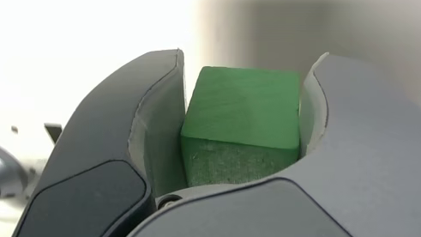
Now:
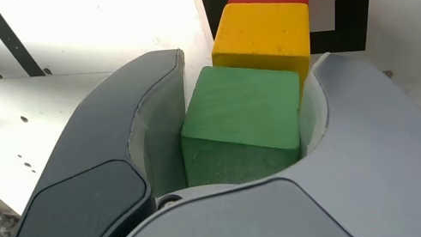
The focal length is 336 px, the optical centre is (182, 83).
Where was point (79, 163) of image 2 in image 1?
on the gripper
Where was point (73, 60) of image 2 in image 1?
hidden
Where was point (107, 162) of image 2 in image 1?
on the gripper
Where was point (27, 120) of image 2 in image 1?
hidden
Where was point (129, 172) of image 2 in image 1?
on the gripper
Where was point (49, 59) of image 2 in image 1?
hidden
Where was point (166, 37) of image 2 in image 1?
hidden
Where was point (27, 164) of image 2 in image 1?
out of view
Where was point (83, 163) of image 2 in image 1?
on the gripper
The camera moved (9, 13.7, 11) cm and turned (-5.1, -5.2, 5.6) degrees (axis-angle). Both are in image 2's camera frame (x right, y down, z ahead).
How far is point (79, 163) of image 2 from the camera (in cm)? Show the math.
Same point in image 1: it moves with the camera, so can't triangulate
Depth by eye ~ 7.5 cm
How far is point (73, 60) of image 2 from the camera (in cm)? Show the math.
Same point in image 1: hidden, so can't triangulate
Depth by eye ~ 29.0 cm
